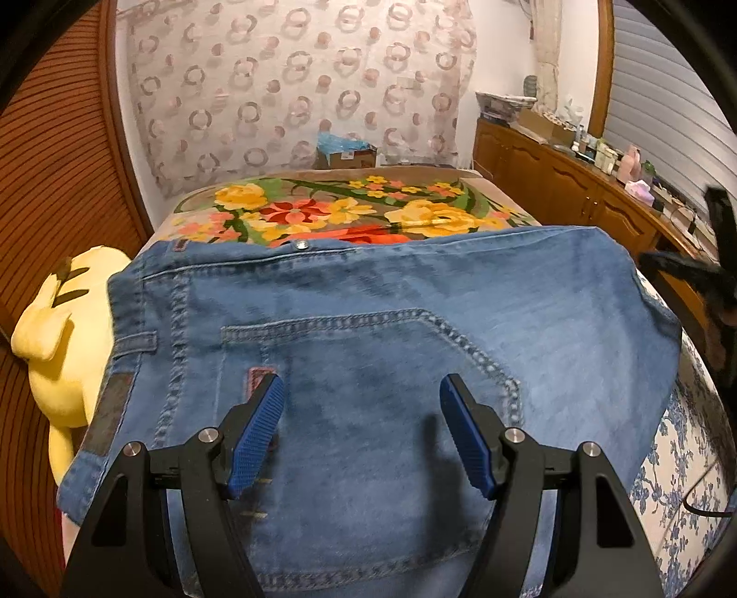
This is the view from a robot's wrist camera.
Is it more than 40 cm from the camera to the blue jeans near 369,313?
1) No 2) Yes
1
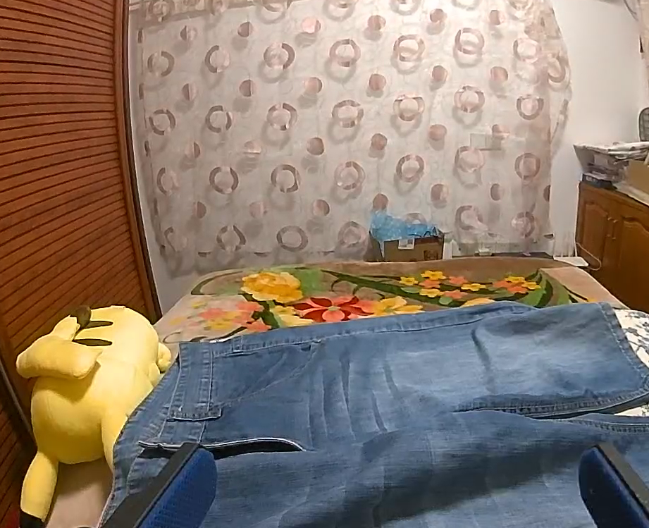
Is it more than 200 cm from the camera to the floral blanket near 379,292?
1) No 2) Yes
1
